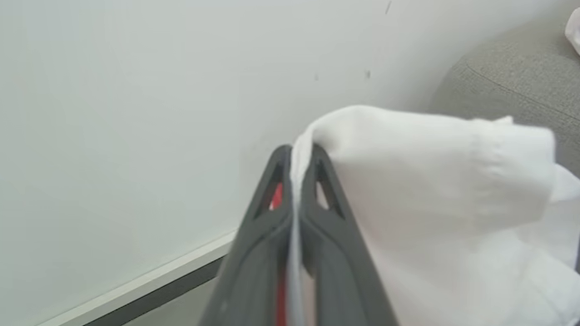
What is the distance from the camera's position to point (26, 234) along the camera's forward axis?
1.446 ft

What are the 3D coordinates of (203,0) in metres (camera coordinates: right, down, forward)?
(-0.089, -0.170, 0.411)

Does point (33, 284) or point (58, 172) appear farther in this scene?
point (33, 284)

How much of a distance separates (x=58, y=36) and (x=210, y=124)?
187mm

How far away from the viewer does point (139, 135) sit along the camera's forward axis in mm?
451

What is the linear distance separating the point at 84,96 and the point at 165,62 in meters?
0.088

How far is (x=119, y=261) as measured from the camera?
52.3cm

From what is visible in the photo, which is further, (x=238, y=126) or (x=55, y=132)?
(x=238, y=126)

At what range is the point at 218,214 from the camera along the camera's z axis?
0.572 m

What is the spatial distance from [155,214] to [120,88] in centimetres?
17.7

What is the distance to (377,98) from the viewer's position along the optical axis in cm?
61.6

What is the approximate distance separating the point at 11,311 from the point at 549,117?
2.087ft

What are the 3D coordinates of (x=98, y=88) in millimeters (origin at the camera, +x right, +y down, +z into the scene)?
(-193, -76, 403)

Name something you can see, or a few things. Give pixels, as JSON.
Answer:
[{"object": "jersey", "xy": [459, 219]}]

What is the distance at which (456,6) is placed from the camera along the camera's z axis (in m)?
0.607

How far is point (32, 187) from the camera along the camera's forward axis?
1.374ft

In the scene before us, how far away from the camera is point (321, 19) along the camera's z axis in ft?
1.629

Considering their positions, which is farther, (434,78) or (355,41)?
(434,78)
